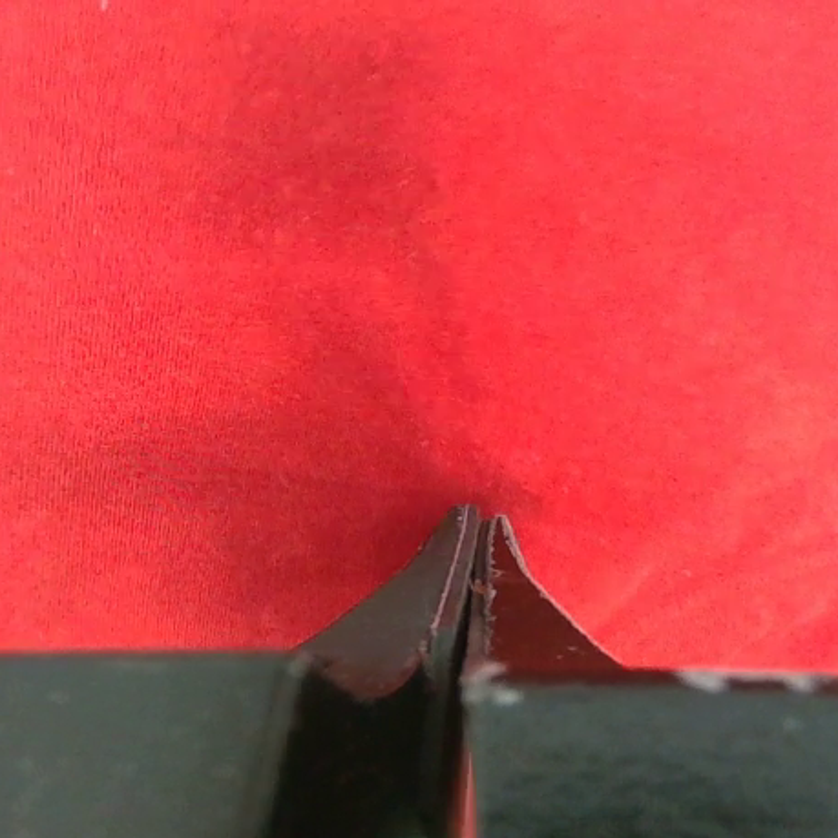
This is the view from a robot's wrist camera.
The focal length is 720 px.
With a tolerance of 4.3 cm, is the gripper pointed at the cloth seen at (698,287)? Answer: No.
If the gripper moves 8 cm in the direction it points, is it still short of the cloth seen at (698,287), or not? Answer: No.
